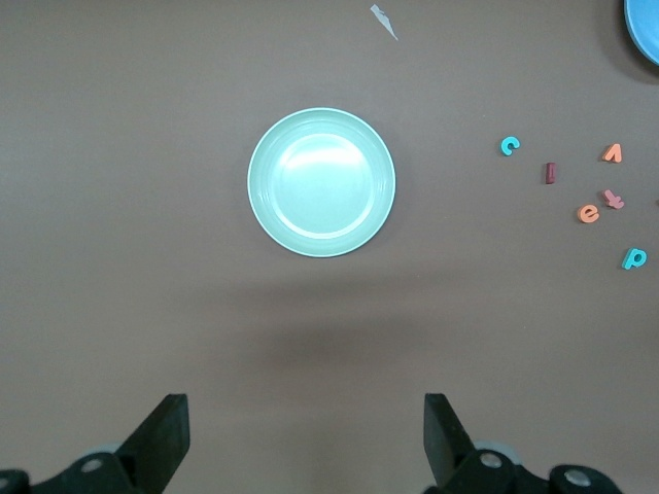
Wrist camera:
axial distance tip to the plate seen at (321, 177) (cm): 40
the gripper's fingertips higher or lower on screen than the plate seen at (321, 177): lower
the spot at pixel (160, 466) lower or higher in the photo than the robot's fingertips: lower
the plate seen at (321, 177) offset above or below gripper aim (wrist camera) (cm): 13 up
